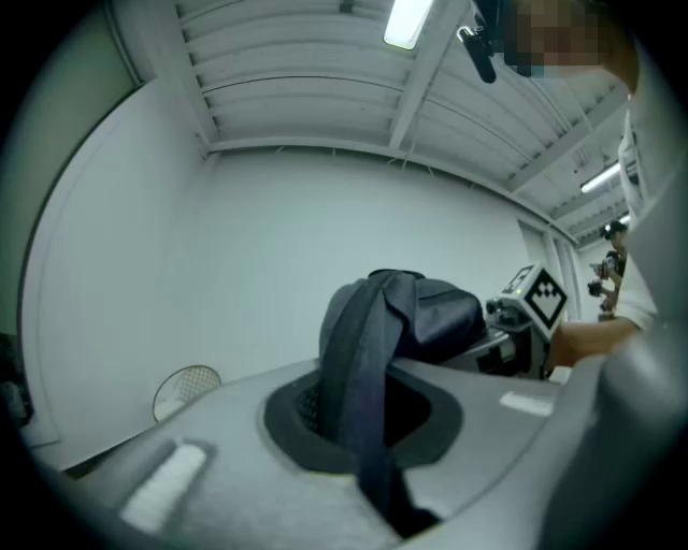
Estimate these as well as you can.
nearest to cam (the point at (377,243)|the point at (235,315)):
the point at (235,315)
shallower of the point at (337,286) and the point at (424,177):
the point at (337,286)
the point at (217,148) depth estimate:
1.3 m
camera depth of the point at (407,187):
1.6 m
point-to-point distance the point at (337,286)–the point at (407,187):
1.3 m
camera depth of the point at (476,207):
1.7 m
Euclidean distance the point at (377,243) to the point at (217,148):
2.2 m
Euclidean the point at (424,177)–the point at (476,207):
0.8 m
